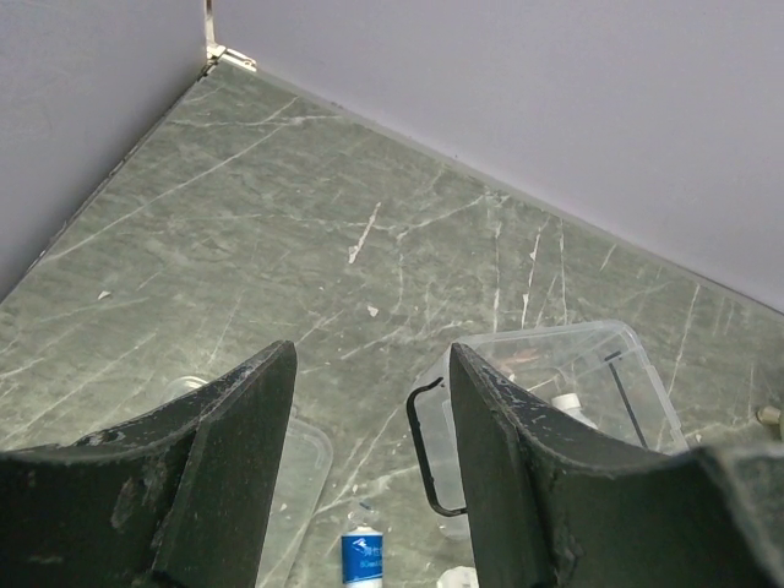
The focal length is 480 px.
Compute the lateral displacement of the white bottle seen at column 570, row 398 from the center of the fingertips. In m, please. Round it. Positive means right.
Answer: 0.19
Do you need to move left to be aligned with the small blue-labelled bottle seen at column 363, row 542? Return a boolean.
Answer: true
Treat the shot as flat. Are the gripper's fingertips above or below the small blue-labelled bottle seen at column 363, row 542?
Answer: above
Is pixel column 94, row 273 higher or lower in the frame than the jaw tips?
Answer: higher
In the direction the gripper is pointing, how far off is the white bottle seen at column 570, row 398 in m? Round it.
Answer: 0.17
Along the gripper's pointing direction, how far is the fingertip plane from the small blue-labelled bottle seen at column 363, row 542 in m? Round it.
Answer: 0.02
